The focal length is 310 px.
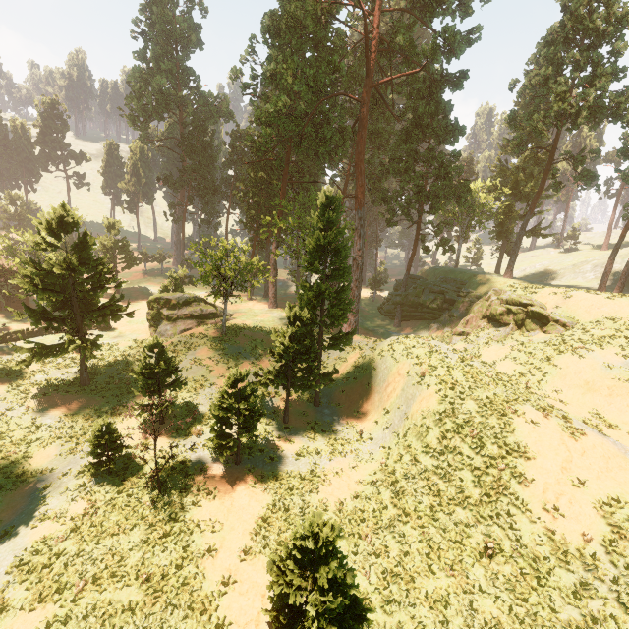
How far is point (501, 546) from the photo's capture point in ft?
42.1

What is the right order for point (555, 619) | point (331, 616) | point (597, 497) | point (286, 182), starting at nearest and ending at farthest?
point (331, 616)
point (555, 619)
point (597, 497)
point (286, 182)

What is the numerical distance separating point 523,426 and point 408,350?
8726 mm

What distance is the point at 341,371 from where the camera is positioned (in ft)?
95.5

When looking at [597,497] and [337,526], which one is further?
[597,497]

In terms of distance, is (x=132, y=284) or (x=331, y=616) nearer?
(x=331, y=616)

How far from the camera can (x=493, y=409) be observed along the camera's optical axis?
1748 centimetres

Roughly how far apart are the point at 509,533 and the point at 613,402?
12.7 meters

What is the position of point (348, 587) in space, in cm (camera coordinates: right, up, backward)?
(93, -747, -861)

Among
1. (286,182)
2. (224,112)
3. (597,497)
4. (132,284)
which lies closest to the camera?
(597,497)

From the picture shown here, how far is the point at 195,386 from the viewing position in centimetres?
2545

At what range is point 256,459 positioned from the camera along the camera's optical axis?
19.2m

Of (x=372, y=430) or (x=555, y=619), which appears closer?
(x=555, y=619)

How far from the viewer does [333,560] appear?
849 cm

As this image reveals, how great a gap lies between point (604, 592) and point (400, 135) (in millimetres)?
39734

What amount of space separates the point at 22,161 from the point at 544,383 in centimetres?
10943

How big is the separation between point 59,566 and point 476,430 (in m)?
19.9

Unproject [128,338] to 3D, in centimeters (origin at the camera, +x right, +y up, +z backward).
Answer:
(-2082, -269, -3516)

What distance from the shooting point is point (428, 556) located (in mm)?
12891

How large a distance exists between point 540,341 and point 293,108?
36.8m

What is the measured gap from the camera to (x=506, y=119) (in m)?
34.3

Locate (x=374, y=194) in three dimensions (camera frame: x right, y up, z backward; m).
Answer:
(8.77, 17.47, -45.62)

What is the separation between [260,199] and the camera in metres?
45.2
